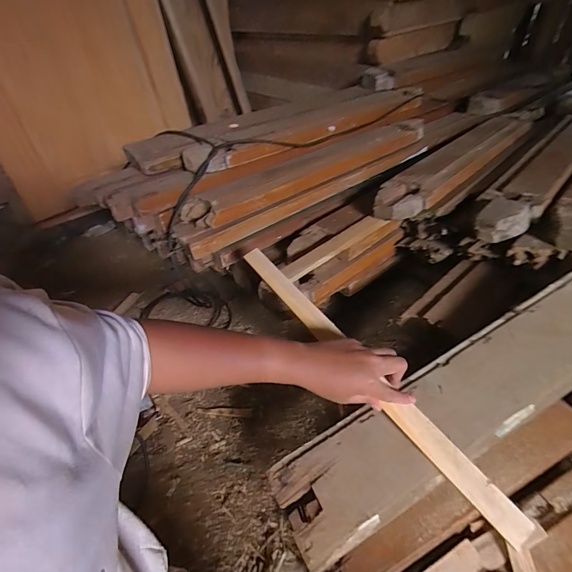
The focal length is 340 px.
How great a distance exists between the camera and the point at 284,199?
826 millimetres

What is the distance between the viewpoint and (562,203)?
69.1 cm

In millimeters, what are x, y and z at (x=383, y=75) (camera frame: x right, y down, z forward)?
(330, -713, 1161)

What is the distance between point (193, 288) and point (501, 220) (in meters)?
0.802

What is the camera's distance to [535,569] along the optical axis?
0.460 meters

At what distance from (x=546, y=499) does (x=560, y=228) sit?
46.2 centimetres

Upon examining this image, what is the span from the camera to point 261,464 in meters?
0.667

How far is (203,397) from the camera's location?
77.6 cm

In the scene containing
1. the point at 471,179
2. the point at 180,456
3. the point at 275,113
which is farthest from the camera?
the point at 275,113

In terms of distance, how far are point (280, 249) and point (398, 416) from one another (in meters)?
0.496

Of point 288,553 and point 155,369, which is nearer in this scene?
point 155,369

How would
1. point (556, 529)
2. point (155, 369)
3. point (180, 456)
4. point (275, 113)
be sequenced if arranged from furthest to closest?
point (275, 113), point (180, 456), point (556, 529), point (155, 369)

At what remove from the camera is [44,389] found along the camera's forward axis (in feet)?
0.675

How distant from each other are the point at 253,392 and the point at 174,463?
0.207 m

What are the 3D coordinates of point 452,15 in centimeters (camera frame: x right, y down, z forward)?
(63.4, -103.5, 131.2)

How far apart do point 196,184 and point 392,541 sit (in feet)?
2.507

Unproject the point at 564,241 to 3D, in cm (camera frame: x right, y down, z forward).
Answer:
(51.7, -8.2, 63.8)

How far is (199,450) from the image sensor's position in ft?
2.277

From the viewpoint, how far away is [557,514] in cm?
49.8

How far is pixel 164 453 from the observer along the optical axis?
692 mm

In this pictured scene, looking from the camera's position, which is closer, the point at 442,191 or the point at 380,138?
the point at 442,191

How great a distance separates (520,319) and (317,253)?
375 mm

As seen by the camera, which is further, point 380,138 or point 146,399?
point 380,138
